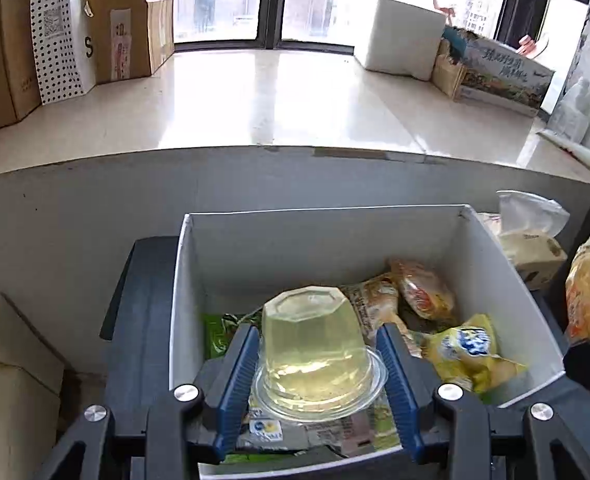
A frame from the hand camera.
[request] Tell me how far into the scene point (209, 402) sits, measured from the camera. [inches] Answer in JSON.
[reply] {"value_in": 3.0}
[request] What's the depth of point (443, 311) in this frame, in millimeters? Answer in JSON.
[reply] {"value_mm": 299}
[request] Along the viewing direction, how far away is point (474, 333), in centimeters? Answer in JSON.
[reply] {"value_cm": 24.0}
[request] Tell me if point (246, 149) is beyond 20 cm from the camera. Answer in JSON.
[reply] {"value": true}
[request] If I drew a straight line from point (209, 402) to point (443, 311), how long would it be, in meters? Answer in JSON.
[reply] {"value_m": 0.286}
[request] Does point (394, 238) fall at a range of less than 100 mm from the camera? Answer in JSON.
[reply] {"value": false}
